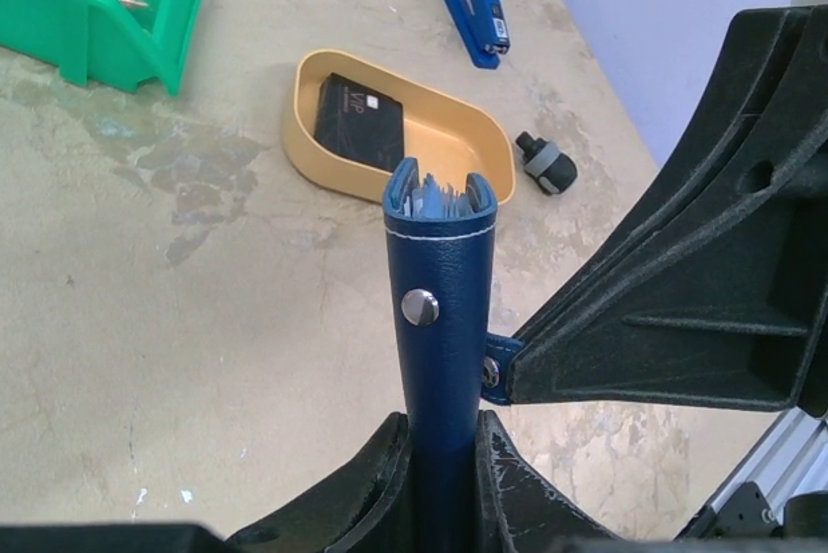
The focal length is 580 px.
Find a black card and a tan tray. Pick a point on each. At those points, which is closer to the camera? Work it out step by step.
Black card: at (361, 113), depth ≈ 44.3 cm
Tan tray: at (455, 141), depth ≈ 52.0 cm
Comparison: 44.3 < 52.0
Closer to the camera: black card
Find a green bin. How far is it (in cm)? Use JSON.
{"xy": [117, 43], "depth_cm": 33.2}
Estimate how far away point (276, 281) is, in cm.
38.7
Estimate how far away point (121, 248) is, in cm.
34.0
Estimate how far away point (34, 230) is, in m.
0.318
